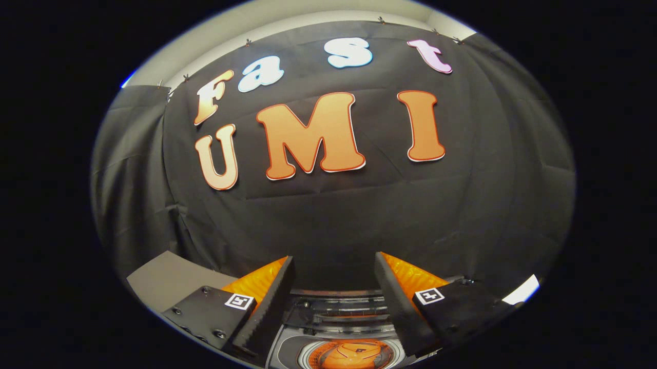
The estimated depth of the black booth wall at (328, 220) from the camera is 609 millimeters.
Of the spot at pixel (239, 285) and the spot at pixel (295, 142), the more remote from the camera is the spot at pixel (295, 142).
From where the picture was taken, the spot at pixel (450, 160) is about 522 millimeters away.
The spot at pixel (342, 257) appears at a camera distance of 636 millimeters.
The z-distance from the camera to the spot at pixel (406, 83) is 484 millimeters.
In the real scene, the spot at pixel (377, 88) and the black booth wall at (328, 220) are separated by 609 millimeters, point to point.
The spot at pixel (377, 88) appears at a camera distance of 502 millimeters.
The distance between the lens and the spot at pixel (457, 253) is 597 millimeters.
